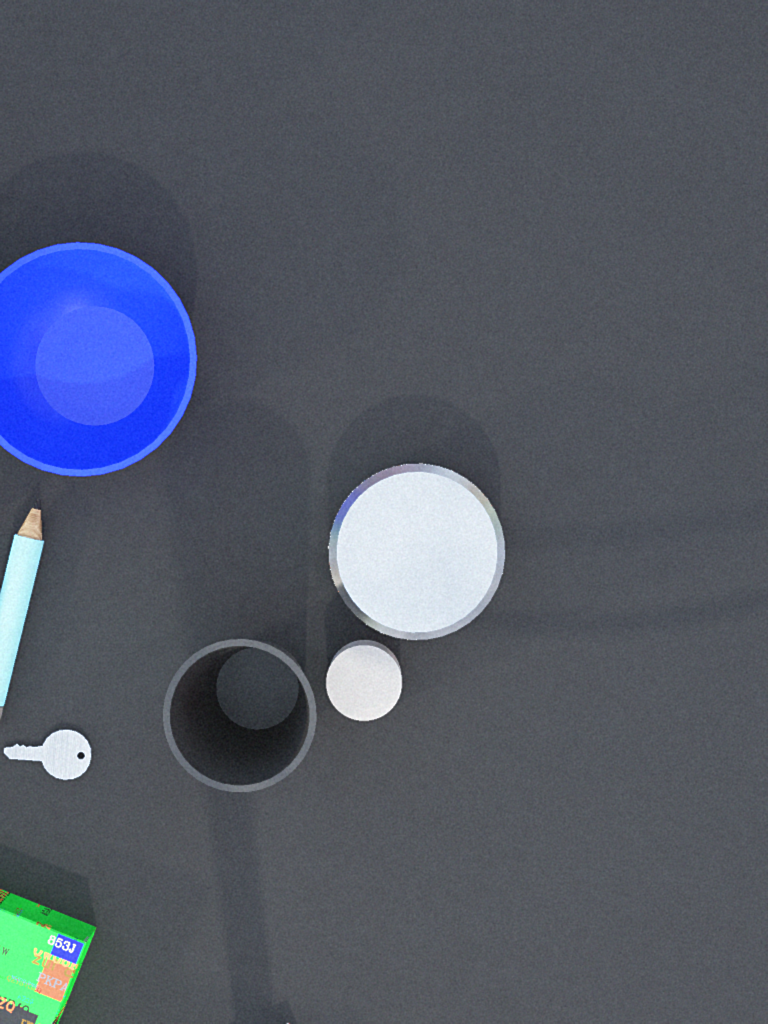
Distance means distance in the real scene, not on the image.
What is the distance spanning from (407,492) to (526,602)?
0.089 meters

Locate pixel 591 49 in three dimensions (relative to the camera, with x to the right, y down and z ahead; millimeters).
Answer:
(104, -231, 772)

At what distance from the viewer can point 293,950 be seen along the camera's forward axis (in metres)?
0.778

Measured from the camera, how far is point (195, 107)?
2.533ft

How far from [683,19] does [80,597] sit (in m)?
0.418

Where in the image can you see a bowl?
[90, 359]

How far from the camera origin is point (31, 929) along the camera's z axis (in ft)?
2.459

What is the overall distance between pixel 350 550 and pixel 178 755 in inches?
5.16

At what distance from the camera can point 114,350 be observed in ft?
2.525

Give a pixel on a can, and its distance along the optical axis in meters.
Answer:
(416, 551), 0.740 meters

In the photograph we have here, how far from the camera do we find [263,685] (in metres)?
0.772

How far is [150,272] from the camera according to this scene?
2.398 feet

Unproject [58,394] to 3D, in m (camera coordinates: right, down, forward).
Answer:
(-0.162, -0.059, 0.770)

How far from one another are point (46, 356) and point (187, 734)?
20.7cm

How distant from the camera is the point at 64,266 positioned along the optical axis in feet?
2.455

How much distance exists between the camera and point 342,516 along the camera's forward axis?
0.741m
